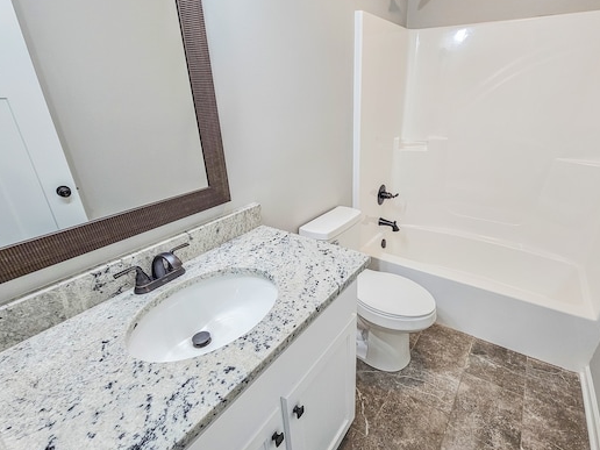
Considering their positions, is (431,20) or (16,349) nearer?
(16,349)

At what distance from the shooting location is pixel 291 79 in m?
1.34

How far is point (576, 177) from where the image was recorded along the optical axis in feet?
5.89

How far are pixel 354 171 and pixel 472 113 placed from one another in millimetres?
1002

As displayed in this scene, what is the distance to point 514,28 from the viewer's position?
1775 millimetres

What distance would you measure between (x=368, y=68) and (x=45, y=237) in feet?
5.44

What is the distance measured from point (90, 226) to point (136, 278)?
19cm

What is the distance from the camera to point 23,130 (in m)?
0.75

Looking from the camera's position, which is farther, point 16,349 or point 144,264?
point 144,264

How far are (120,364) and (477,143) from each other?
236cm

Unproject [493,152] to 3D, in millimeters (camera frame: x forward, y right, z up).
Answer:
(2057, 1385, 513)

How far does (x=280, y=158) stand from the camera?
4.55 ft

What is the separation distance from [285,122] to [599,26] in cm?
186

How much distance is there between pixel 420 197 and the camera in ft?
7.77

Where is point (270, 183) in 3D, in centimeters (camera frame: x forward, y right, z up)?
(137, -12, 18)

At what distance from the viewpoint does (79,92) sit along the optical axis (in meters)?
0.83

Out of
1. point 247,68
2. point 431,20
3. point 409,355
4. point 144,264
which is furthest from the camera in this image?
point 431,20

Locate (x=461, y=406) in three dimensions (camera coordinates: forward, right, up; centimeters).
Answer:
(140, 78, -87)

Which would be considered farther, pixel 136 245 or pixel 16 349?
pixel 136 245

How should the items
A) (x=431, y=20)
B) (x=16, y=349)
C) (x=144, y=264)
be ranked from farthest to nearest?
(x=431, y=20)
(x=144, y=264)
(x=16, y=349)

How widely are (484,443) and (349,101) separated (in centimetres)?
177

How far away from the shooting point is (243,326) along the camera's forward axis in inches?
36.5

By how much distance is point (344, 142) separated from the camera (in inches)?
69.4
